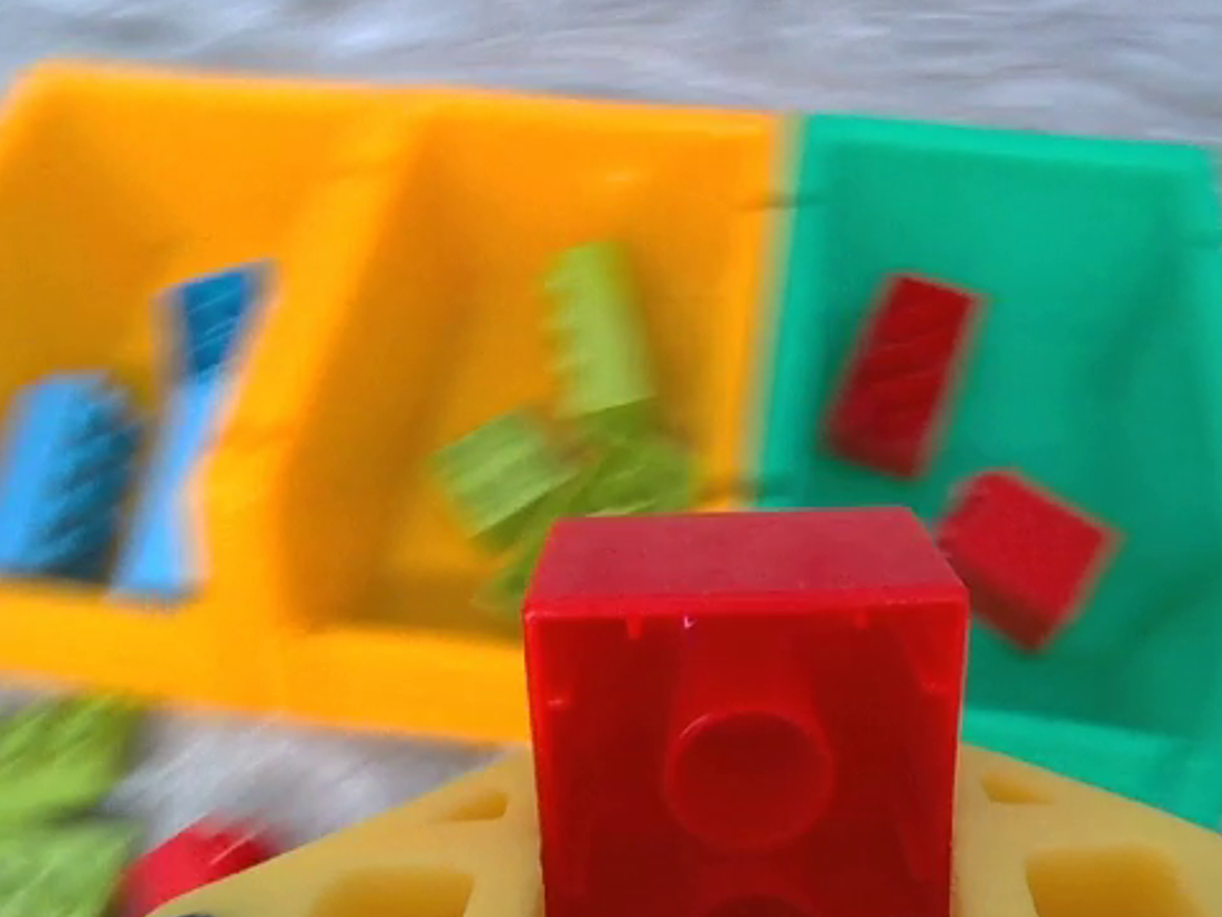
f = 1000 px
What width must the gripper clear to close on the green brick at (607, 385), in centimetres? 2.8 cm
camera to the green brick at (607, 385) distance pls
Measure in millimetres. 298 mm
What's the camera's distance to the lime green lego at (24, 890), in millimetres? 253 mm
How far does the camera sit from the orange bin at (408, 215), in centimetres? 29.3 cm
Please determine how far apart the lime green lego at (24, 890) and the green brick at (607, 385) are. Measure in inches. 7.9 in
